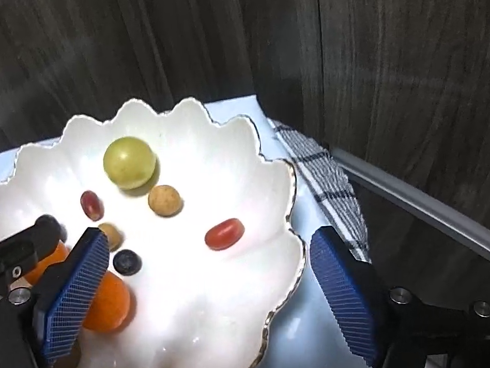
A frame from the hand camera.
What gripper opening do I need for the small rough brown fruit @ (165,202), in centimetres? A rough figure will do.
3 centimetres.
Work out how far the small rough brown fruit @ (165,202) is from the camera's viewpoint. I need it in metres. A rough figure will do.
0.26 metres.
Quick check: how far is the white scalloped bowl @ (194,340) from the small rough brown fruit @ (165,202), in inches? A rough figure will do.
5 inches.
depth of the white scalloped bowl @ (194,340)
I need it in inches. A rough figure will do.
7 inches.
